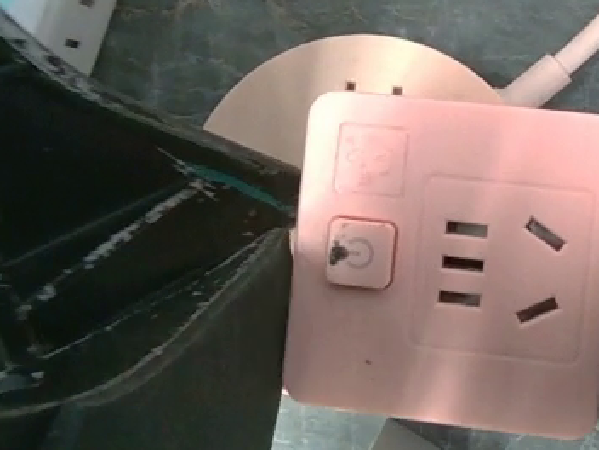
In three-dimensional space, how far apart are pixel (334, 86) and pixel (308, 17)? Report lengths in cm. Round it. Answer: 4 centimeters
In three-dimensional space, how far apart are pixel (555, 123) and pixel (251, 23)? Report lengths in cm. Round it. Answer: 13 centimeters
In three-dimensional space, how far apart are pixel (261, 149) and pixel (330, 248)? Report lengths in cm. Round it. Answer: 7 centimeters
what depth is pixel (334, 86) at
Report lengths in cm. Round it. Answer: 19 centimeters
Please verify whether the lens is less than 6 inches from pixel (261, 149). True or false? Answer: false
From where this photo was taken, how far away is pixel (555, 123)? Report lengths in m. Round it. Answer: 0.12 meters
